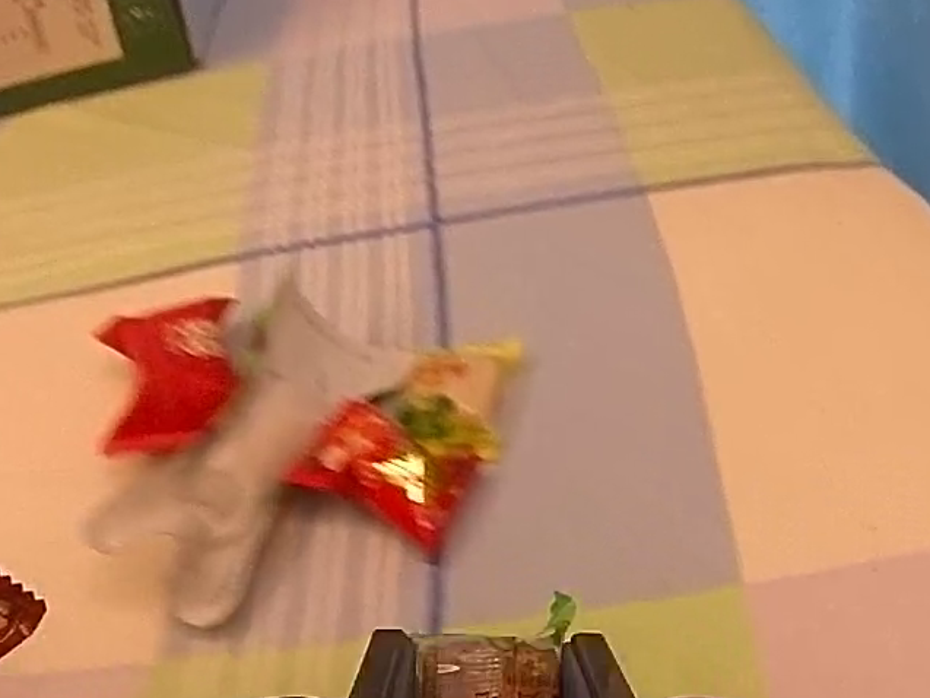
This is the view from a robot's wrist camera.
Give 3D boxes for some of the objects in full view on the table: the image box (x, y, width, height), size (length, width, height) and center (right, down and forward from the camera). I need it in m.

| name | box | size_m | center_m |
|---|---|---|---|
| red candy wrapper | [289, 345, 231, 210] | [0.065, 0.039, 0.018] | [-0.011, 0.021, 0.302] |

